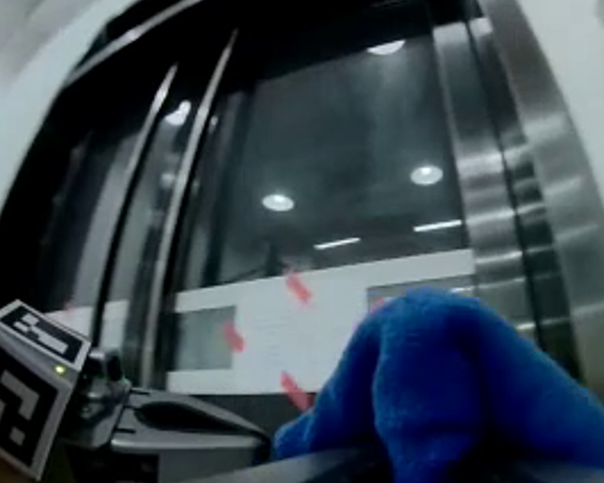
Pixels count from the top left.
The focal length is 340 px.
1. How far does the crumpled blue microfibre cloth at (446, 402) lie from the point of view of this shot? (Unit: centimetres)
8.1
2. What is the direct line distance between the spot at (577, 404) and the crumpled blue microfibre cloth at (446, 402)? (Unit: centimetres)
3.9
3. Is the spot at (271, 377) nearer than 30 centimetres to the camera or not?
No
